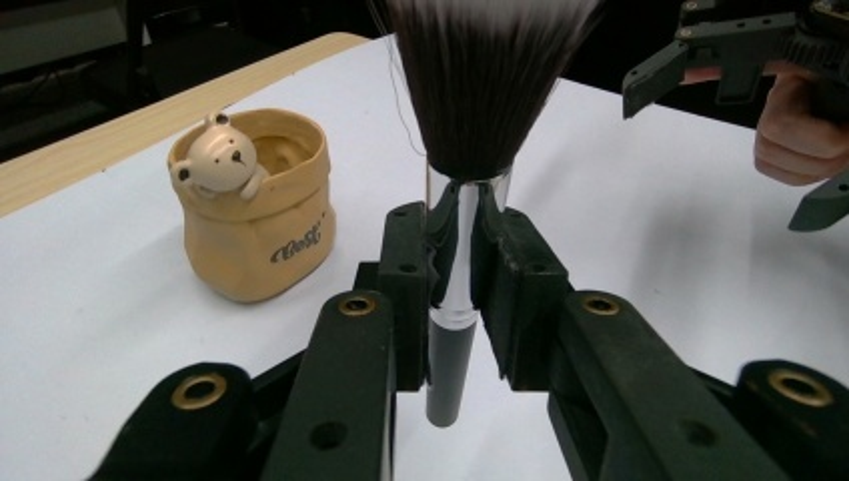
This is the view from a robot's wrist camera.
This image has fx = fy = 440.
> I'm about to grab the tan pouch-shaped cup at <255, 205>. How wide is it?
72mm.
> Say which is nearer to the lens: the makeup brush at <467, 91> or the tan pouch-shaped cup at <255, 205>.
The makeup brush.
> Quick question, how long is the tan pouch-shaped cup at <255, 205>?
102mm.
